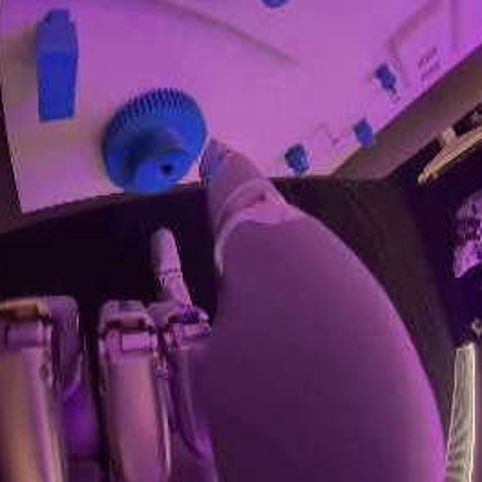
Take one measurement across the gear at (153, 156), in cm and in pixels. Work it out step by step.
True size ≈ 4.5 cm
Edge pixels: (153, 92), (153, 192)
Size in the image = 192 - 92 = 100 px
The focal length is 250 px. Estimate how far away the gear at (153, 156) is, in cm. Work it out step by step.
Depth = focal length × true size / size in the image = 250 × 4.5 / 100 = 11.2 cm
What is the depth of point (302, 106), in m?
0.173
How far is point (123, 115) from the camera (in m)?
0.103
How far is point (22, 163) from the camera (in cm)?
9.0
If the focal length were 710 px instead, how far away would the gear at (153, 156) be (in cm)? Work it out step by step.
Depth = focal length × true size / size in the image = 710 × 4.5 / 100 = 31.9 cm
